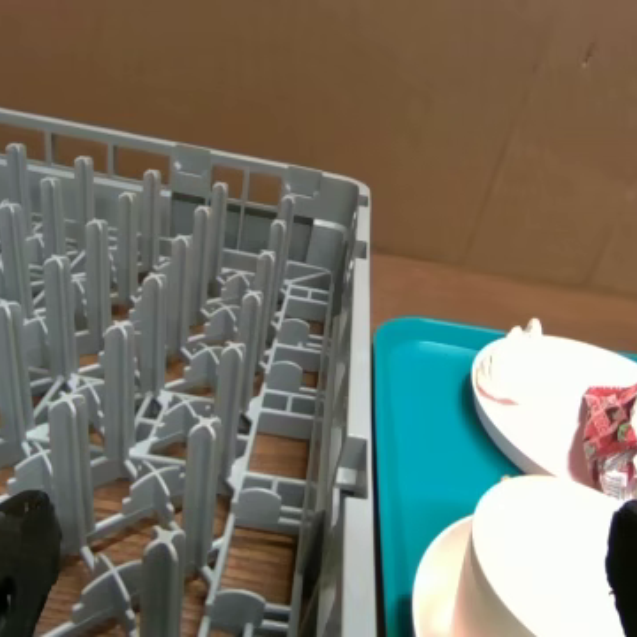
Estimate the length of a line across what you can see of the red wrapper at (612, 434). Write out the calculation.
Real span ≈ 3.0 cm
Opposite edges: (584, 432), (635, 437)
Apparent span = √((635 - 584)² + (437 - 432)²) = 51 px
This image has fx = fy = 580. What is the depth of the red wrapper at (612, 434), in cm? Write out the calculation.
Depth = focal length × real span / apparent span = 580 × 3.0 / 51 = 34.1 cm
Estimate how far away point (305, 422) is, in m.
0.344
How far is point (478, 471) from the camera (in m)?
0.352
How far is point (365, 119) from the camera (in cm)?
55.0
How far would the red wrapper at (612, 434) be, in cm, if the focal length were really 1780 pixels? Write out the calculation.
Depth = focal length × real span / apparent span = 1780 × 3.0 / 51 = 104.7 cm
